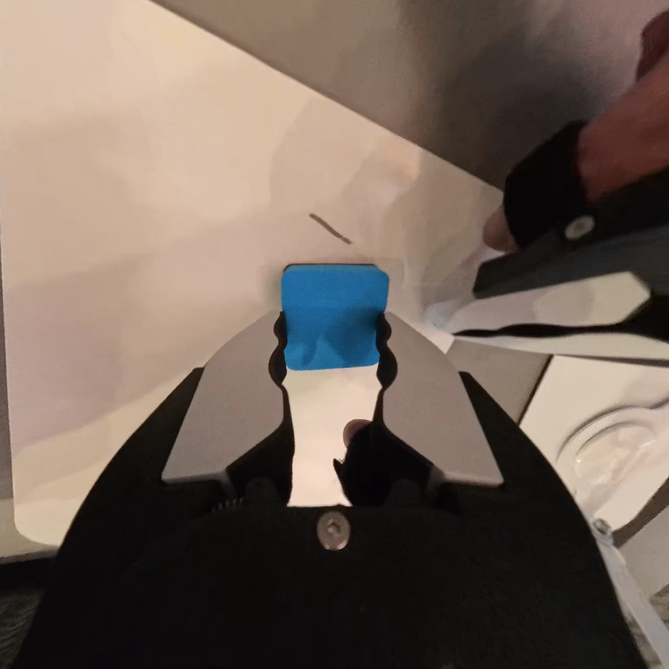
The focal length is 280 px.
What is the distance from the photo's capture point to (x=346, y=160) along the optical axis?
127mm

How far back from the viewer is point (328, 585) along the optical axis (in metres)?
0.043

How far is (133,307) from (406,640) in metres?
0.163

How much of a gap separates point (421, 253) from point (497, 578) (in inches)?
5.27

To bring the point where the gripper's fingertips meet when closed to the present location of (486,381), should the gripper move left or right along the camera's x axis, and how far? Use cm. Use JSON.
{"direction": "right", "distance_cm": 10.4}

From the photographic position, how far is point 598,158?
0.247 feet

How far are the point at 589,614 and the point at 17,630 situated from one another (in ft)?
1.243

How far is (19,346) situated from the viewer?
0.474ft

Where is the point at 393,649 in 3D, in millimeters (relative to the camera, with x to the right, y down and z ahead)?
(8, 43, 38)

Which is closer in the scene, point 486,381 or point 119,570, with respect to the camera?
point 119,570

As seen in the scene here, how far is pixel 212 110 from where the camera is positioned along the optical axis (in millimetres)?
115

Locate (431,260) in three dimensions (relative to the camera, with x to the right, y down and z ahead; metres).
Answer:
(0.052, -0.040, 0.151)

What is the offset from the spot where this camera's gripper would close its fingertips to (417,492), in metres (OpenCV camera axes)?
(0.018, 0.041, -0.085)

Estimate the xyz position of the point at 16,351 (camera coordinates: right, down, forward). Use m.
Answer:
(-0.165, 0.009, 0.145)

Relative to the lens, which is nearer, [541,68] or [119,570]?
[119,570]

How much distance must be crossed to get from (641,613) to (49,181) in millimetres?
411

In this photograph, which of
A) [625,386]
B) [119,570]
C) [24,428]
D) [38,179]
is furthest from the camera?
[625,386]

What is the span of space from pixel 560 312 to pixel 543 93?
0.355 feet

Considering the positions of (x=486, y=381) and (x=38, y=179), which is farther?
(x=486, y=381)

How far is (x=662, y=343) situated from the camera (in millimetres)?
88

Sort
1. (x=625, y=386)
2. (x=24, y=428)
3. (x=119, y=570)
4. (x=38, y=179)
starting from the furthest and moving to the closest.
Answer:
(x=625, y=386) > (x=24, y=428) > (x=38, y=179) > (x=119, y=570)

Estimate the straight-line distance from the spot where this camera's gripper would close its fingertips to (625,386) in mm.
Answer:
220

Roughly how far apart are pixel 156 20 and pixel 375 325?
14.4cm

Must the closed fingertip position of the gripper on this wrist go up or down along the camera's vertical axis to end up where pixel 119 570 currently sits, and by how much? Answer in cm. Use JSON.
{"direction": "down", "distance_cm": 4.8}

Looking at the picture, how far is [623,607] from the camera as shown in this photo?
0.609 feet

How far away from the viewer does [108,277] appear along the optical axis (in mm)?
136

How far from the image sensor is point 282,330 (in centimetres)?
12.3
